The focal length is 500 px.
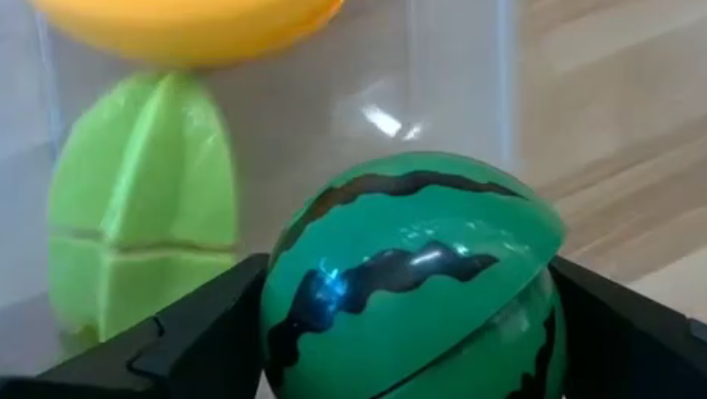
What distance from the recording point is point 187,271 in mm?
126

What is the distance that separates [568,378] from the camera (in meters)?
0.09

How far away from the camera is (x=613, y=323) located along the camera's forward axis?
7.6cm

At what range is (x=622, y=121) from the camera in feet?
0.60

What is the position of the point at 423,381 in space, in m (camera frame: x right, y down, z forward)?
(0.010, 0.026, 0.071)

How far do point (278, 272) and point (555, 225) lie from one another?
46mm

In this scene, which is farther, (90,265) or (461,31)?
(461,31)

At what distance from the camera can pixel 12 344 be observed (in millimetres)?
166

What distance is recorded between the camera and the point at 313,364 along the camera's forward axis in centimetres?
7.4

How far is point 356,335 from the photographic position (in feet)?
0.23

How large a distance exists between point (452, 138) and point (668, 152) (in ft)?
0.29

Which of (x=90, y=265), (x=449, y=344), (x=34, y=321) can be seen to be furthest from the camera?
(x=34, y=321)

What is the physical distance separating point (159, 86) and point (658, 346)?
117 mm

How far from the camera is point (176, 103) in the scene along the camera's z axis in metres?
0.12

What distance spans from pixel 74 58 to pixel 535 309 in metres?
0.15

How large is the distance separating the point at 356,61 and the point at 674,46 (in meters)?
0.12

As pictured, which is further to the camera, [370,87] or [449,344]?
[370,87]

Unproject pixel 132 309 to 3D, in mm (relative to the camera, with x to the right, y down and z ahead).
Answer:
(-54, 27, 123)

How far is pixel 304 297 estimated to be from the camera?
7.5cm

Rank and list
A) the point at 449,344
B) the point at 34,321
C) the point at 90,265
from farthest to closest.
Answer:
the point at 34,321 > the point at 90,265 > the point at 449,344

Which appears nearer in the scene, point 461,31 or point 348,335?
point 348,335

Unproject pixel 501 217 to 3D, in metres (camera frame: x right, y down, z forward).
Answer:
(0.023, 0.003, 0.076)

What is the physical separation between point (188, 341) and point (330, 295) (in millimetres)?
20
